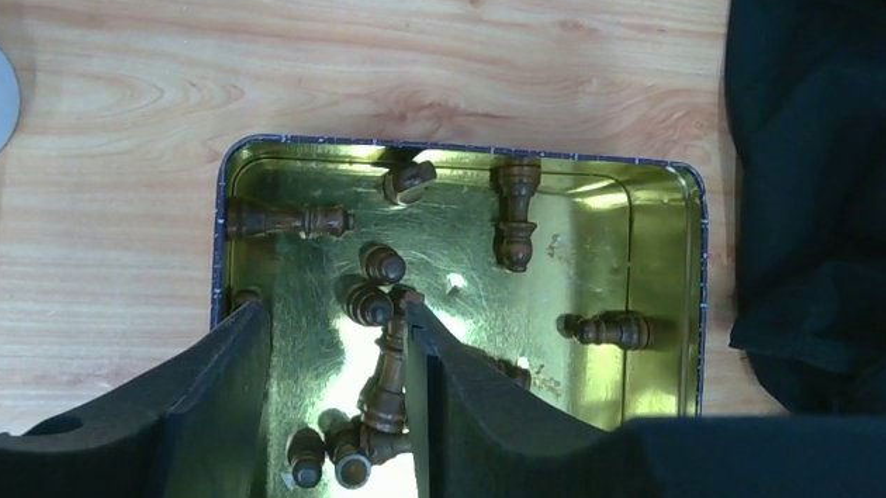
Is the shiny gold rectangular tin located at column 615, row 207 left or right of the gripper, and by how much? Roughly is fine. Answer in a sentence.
The off-center distance of the shiny gold rectangular tin from the gripper centerline is 117 mm to the right.
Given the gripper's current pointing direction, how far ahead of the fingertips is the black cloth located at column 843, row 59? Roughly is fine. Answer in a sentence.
In the gripper's forward direction, the gap from the tips to the black cloth located at column 843, row 59 measures 133 mm.
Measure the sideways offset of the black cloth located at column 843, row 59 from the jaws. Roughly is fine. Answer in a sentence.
With respect to the gripper tips, the lateral displacement of the black cloth located at column 843, row 59 is 203 mm to the right.
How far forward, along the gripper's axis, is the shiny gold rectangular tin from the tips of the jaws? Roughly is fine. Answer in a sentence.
Moving straight along its axis, the tool tip reaches the level of the shiny gold rectangular tin after 98 mm.
